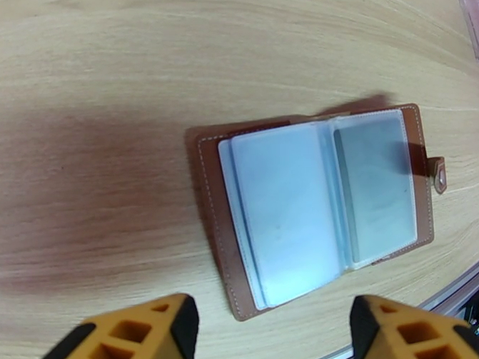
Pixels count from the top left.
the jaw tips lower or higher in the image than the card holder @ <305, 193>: Lower.
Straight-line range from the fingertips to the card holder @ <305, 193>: 8.2 cm.
